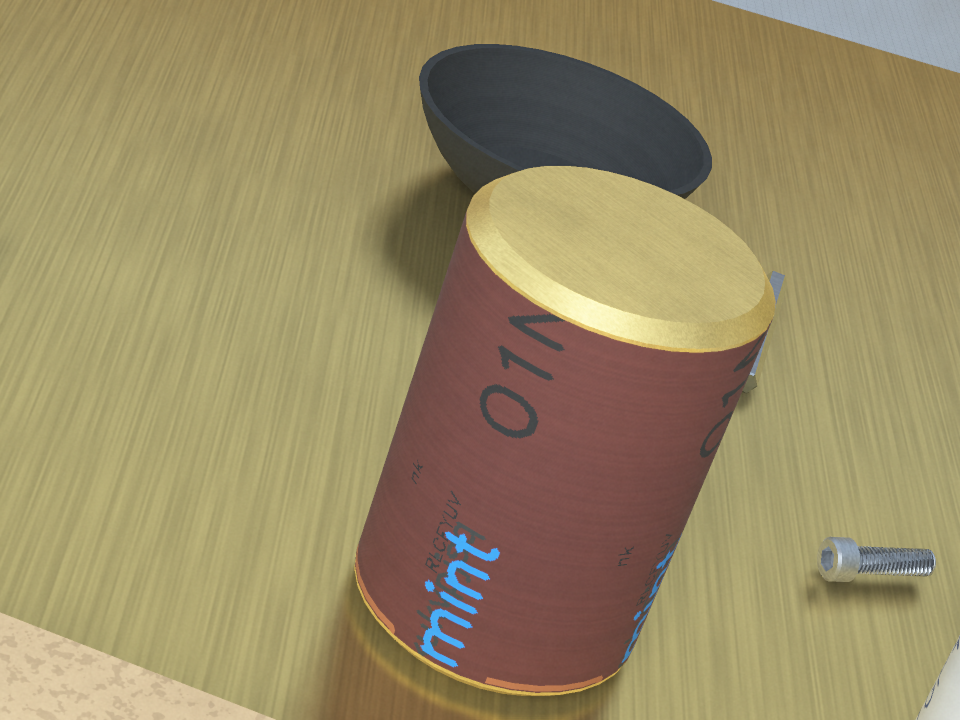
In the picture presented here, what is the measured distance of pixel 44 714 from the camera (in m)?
0.410

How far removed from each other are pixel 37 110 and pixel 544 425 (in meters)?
0.286

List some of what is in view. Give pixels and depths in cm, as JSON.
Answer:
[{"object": "bowl", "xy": [553, 119], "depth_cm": 77.2}]

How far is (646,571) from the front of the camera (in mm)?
507

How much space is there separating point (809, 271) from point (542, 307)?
312 millimetres

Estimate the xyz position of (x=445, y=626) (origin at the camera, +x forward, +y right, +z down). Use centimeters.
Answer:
(50.7, -0.8, 6.3)

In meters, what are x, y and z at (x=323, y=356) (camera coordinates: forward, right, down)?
(0.621, -0.045, -0.001)

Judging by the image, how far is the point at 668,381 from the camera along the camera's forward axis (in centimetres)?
46.9

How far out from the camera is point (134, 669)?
42.7cm

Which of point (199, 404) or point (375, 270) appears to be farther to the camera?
point (375, 270)

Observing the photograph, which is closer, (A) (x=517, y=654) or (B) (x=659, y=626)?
(A) (x=517, y=654)

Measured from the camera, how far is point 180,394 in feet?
1.919

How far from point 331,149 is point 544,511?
0.275 metres

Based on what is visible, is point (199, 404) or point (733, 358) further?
point (199, 404)

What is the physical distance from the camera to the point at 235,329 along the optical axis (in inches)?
24.40

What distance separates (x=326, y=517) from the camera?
558mm

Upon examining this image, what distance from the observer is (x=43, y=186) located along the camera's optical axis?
2.152 ft

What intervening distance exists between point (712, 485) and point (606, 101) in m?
0.198
